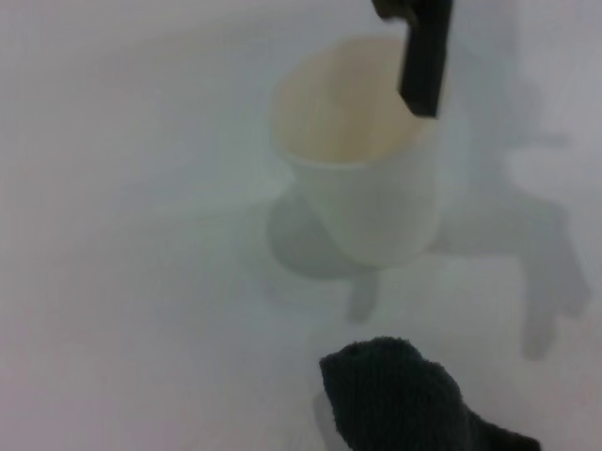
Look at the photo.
30 centimetres — is the translucent whitish cup closer than that to the camera? (Y/N)
If something is missing from the image, reply "missing".

Y

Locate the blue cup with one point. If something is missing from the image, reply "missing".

missing

